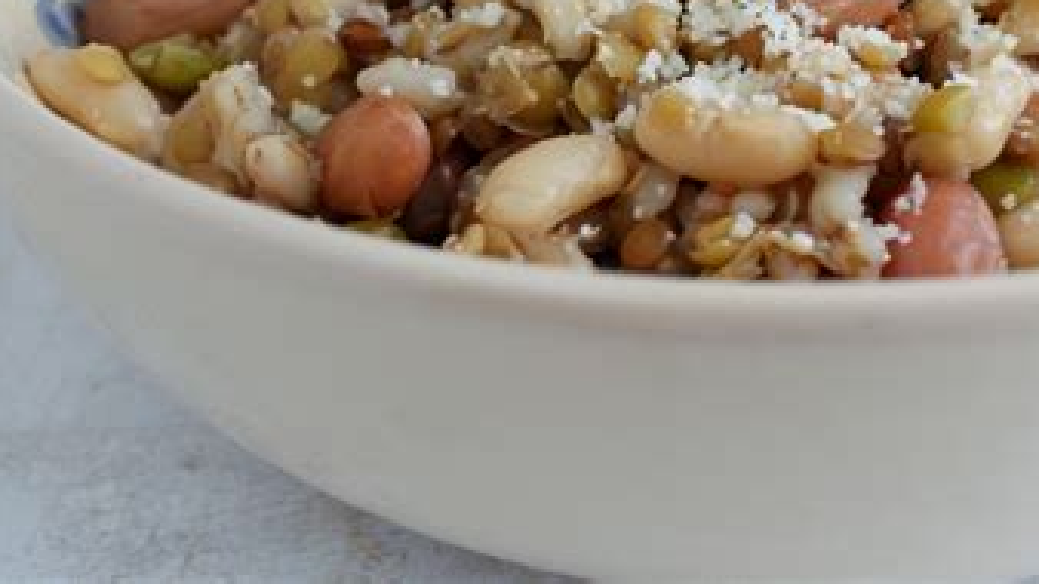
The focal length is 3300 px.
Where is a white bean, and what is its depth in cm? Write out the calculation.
Position in the image: (723, 139)
Edges: (637, 124), (816, 158)
Size in pixels = √((816 - 637)² + (158 - 124)²) = 182 px
Physical size ≈ 1.7 cm
Distance = focal length · physical size / size in pixels = 3300 · 1.7 / 182 = 30.8 cm
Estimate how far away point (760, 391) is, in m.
0.272
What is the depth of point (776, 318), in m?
0.267
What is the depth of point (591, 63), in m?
0.315
